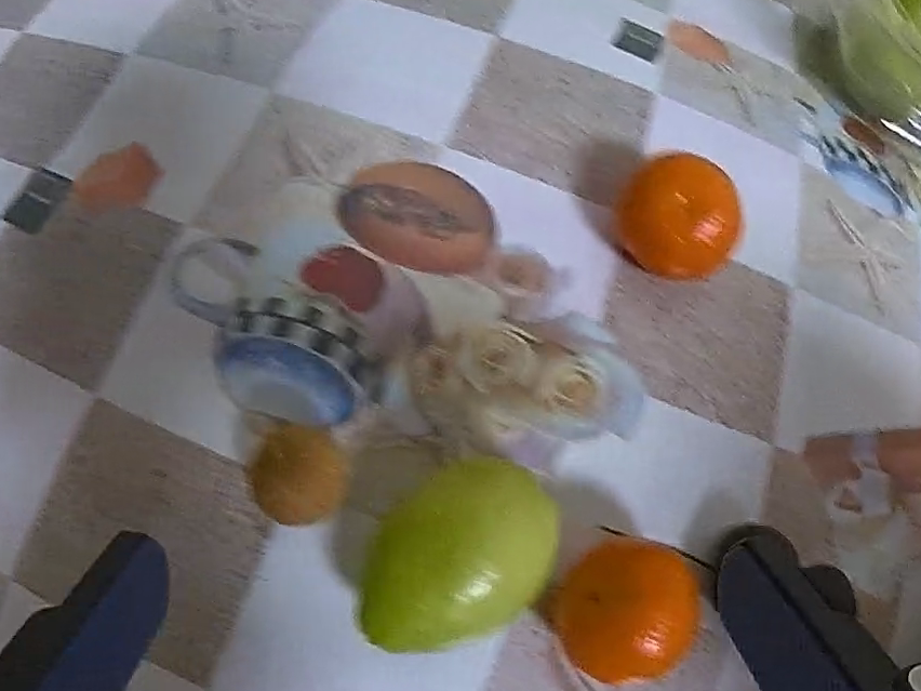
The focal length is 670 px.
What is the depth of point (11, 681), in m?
0.062
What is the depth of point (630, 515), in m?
0.180
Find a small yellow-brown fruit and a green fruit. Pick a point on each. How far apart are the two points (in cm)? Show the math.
Small yellow-brown fruit: at (296, 477), depth: about 15.8 cm
Green fruit: at (458, 560), depth: about 13.9 cm
Offset in the image plane: about 4.2 cm
Depth offset = 15.8 - 13.9 = 1.9 cm
Distance = sqrt(offset in the image plane^2 + depth offset^2) = sqrt(4.2^2 + 1.9^2) = 4.6 cm
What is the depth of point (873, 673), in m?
0.065
